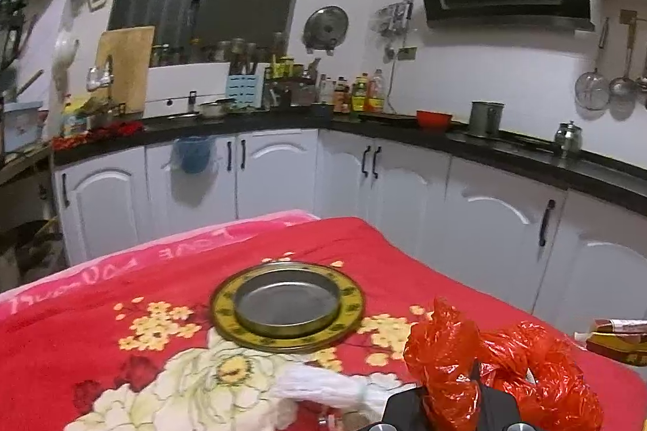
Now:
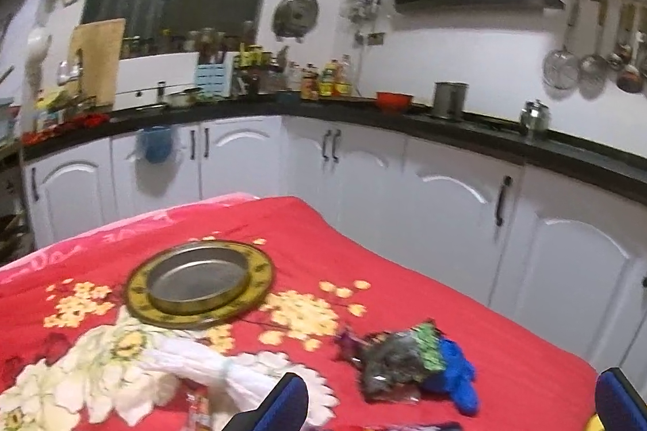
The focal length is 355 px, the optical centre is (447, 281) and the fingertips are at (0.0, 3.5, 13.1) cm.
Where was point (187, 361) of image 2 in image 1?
[323, 387]
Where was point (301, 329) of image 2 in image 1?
[403, 351]
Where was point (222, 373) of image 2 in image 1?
[360, 397]
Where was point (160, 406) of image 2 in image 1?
[281, 429]
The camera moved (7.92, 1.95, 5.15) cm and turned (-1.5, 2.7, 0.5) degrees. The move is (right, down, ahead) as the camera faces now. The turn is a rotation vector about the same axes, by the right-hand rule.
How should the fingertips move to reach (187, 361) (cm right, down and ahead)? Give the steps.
In image 1: (323, 387)
Lens distortion: too large to triangulate
Depth ≈ 19.9 cm
Right of the camera ≈ -18.6 cm
Down from the camera ≈ 5.7 cm
Offset = (right, down, depth) - fingertips = (-18.6, 5.7, 19.9) - (0.0, 3.5, 13.1) = (-18.6, 2.2, 6.8) cm
Between the fingers? no
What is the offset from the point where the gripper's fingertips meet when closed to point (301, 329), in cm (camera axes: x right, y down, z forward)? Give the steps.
In image 1: (403, 351)
Lens distortion: too large to triangulate
Depth ≈ 32.5 cm
Right of the camera ≈ -14.3 cm
Down from the camera ≈ 4.7 cm
Offset = (right, down, depth) - fingertips = (-14.3, 4.7, 32.5) - (0.0, 3.5, 13.1) = (-14.3, 1.2, 19.4) cm
Between the fingers? no
